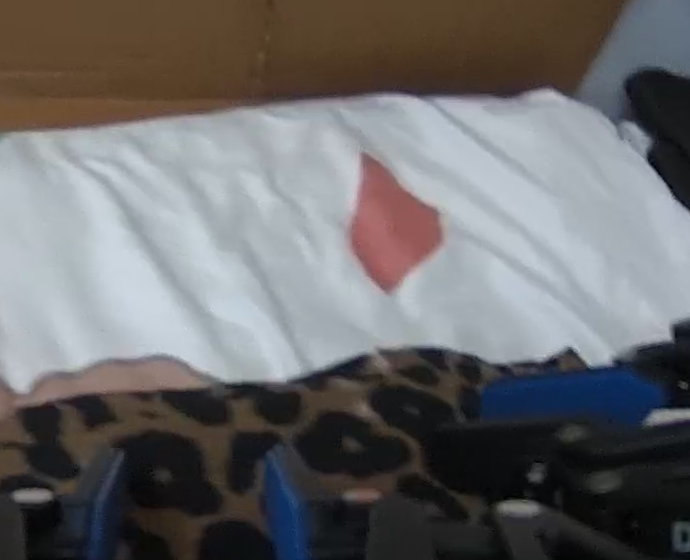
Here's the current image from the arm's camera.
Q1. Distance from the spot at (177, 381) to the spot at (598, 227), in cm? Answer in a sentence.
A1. The actual distance between the spot at (598, 227) and the spot at (177, 381) is close to 25.5 cm.

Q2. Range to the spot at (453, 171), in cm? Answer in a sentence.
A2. Looking through the camera, the spot at (453, 171) is about 39.1 cm away.

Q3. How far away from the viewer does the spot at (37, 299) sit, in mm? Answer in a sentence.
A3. Along the camera's viewing axis, the spot at (37, 299) is 253 mm out.

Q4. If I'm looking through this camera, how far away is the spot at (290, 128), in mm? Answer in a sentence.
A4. The camera is separated from the spot at (290, 128) by 376 mm.

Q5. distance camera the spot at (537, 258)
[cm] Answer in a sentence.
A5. The spot at (537, 258) appears at a camera distance of 35.9 cm.

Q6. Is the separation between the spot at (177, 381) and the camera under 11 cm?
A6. no

